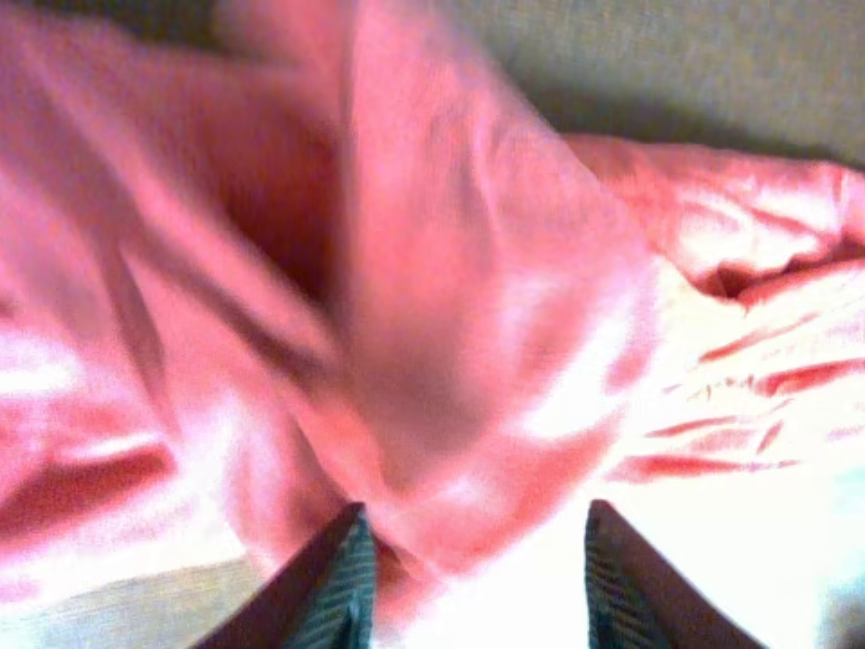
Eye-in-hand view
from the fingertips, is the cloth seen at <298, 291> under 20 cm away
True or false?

true

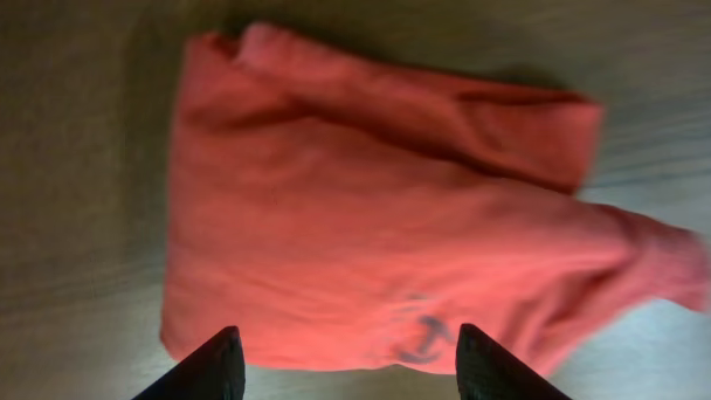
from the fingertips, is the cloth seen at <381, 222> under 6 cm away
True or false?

false

